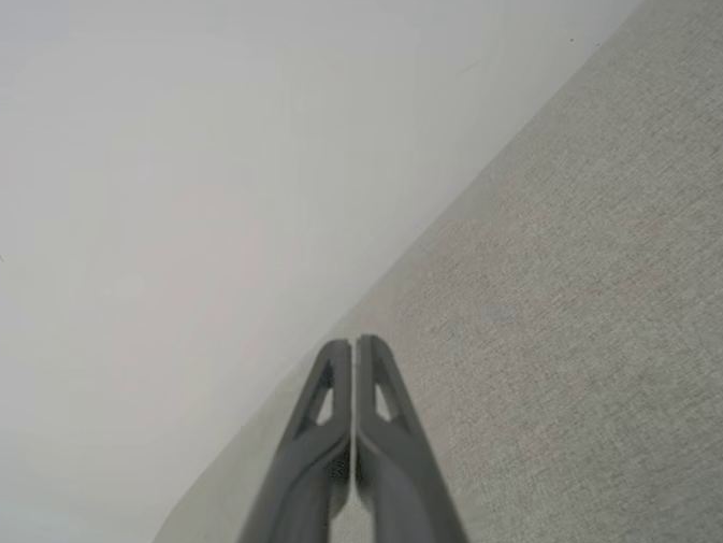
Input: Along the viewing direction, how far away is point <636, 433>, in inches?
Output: 7.6 in
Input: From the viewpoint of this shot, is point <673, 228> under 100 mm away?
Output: no
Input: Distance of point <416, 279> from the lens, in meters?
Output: 0.391 m
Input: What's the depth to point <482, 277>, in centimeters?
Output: 31.4 cm
